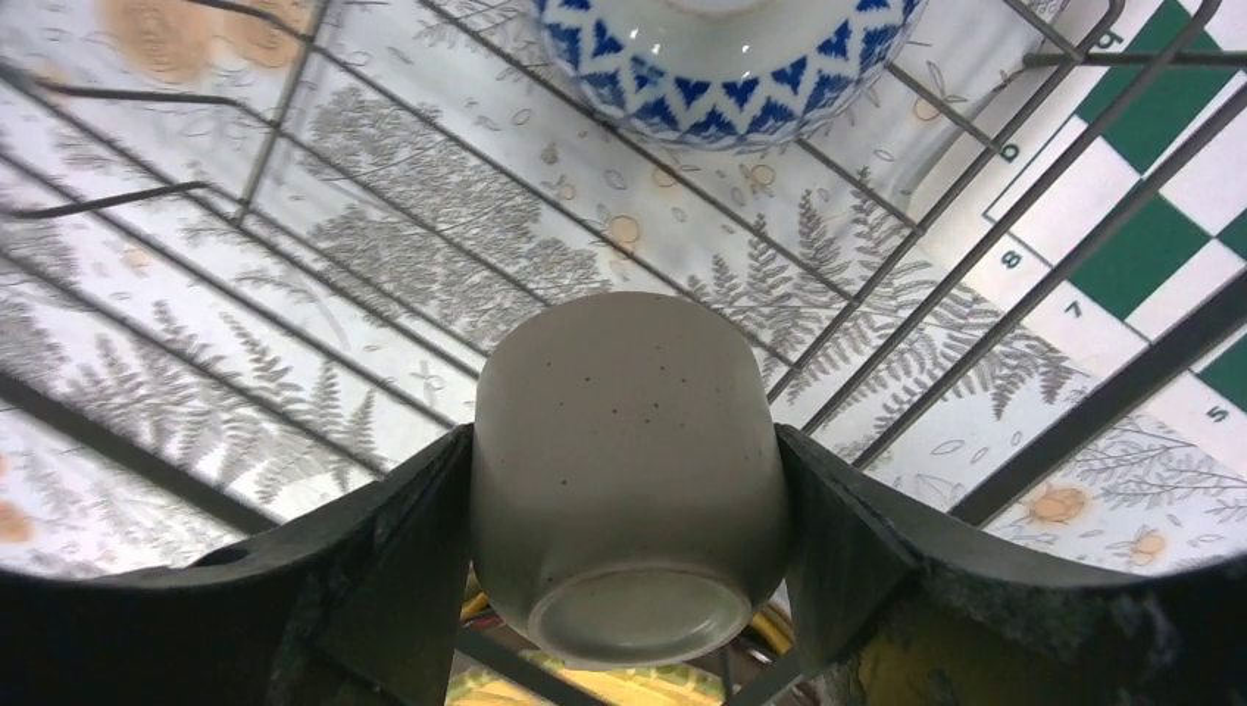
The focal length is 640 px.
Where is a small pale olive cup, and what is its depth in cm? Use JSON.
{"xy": [624, 502], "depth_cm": 10.0}
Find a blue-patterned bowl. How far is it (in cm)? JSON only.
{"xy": [727, 61], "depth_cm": 14.4}
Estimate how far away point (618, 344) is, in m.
0.117
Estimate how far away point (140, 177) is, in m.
0.245
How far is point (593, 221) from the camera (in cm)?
23.3
